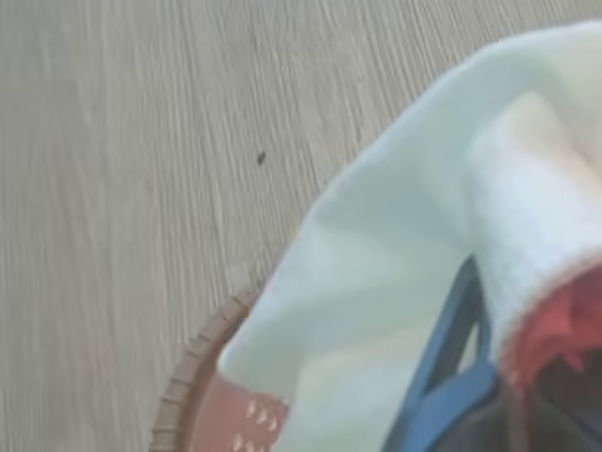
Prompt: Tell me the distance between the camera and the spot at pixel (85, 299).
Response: 18.5 inches

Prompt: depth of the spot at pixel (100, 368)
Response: 17.9 inches

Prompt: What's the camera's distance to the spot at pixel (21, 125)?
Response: 20.4 inches

